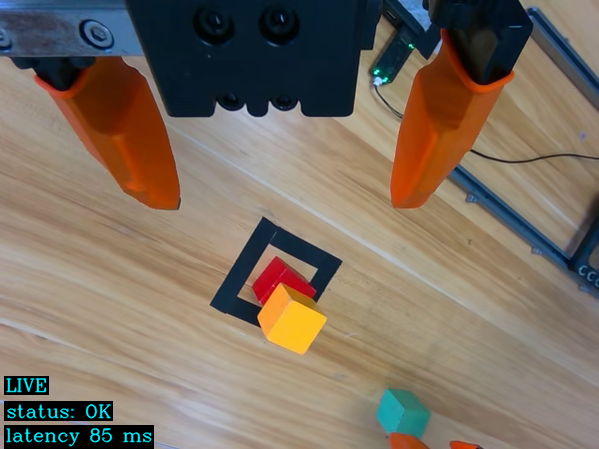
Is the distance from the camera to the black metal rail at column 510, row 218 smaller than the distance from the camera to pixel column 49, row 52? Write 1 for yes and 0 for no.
0
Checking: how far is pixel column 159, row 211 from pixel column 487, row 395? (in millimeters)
492
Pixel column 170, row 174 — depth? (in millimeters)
137
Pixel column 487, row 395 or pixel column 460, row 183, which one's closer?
pixel column 460, row 183
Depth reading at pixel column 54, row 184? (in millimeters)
303
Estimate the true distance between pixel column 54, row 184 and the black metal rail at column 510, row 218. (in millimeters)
476
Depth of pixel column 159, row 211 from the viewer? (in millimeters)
331
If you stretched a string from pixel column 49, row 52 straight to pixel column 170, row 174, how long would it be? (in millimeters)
65
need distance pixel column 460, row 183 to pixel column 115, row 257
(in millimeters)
369
